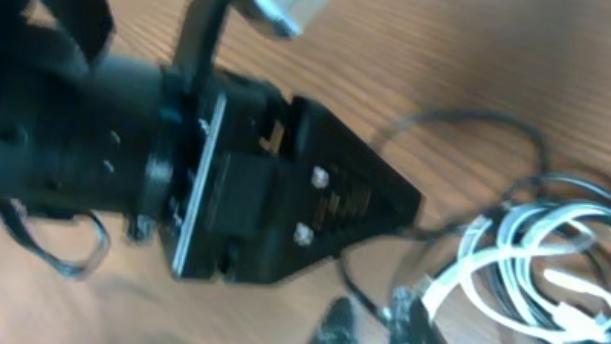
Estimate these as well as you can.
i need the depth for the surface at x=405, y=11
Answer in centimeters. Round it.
Approximately 40 centimeters.
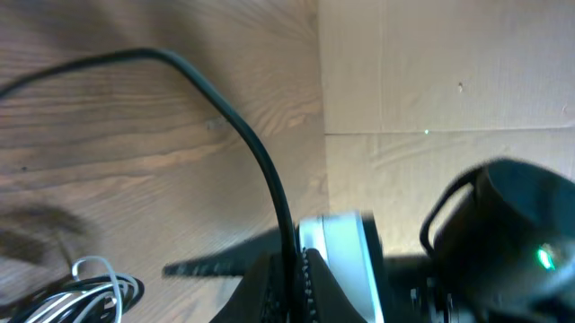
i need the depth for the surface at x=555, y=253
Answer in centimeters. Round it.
Approximately 11 centimeters.
